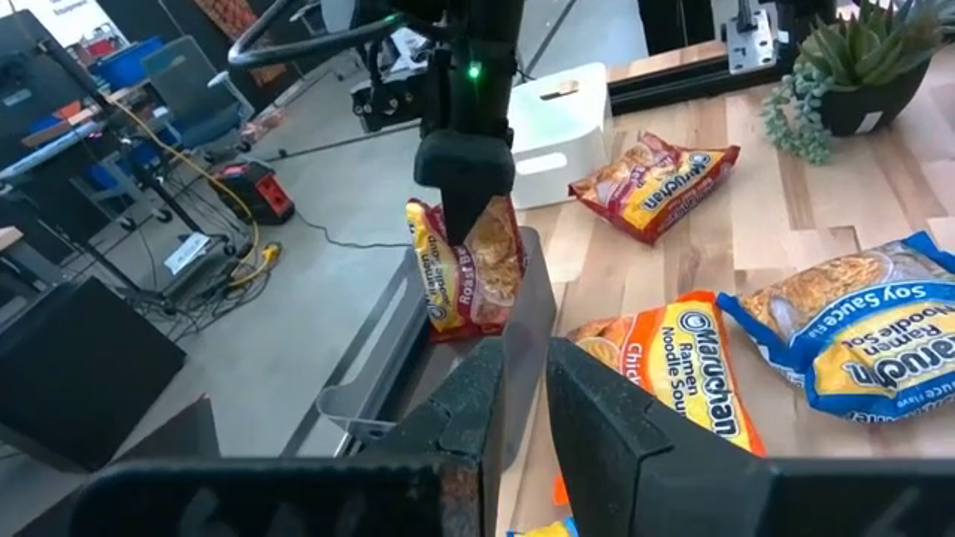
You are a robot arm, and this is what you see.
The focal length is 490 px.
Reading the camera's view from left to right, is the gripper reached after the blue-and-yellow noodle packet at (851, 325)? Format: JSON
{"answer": "no"}
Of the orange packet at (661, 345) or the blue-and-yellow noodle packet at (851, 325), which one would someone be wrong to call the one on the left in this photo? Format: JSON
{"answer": "the blue-and-yellow noodle packet"}
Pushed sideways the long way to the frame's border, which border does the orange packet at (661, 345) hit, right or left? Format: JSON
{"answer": "left"}
